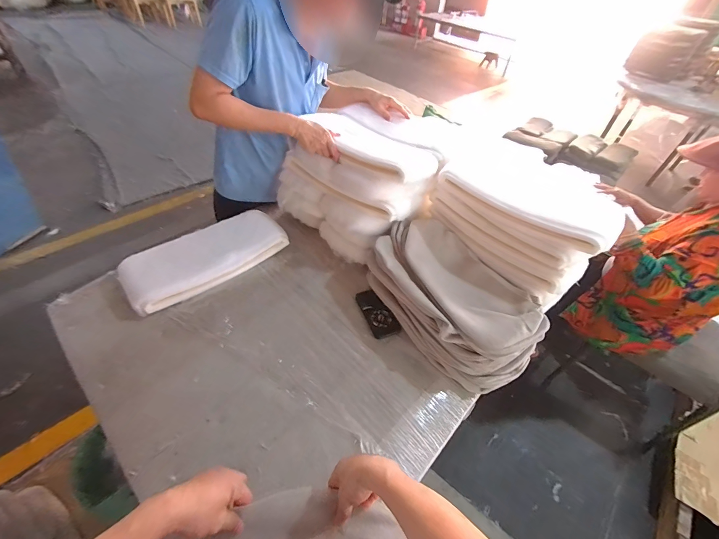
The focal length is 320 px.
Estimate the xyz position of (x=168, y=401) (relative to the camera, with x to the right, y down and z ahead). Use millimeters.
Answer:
(-428, 297, 718)

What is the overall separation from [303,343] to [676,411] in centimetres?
173.0

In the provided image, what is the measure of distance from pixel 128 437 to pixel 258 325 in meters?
0.35

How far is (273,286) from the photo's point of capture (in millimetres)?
981

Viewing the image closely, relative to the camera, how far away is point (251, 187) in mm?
1158

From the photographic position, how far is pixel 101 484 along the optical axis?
0.74 m

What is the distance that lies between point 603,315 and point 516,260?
2.202 feet

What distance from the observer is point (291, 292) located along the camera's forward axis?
0.97 m

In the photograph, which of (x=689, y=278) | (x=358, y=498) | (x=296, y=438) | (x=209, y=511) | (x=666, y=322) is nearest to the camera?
(x=209, y=511)

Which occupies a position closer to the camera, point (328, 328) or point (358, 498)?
point (358, 498)

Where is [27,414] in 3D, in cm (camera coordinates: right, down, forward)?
(-148.6, 64.9, 144.1)

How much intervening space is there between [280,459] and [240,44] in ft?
3.17

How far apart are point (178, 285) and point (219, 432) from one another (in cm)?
42.4

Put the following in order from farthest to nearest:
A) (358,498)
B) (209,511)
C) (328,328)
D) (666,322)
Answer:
1. (666,322)
2. (328,328)
3. (358,498)
4. (209,511)

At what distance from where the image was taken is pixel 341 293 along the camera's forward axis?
975 millimetres

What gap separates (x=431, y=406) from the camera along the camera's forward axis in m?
0.77

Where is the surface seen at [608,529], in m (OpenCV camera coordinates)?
(0.969, 1.014, 1.215)

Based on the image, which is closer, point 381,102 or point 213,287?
point 213,287

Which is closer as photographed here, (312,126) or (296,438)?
(296,438)

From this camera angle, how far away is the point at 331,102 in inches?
46.22

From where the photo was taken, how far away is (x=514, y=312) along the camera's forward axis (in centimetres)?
78.7

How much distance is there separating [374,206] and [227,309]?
511 mm

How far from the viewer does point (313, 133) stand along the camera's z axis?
3.084ft
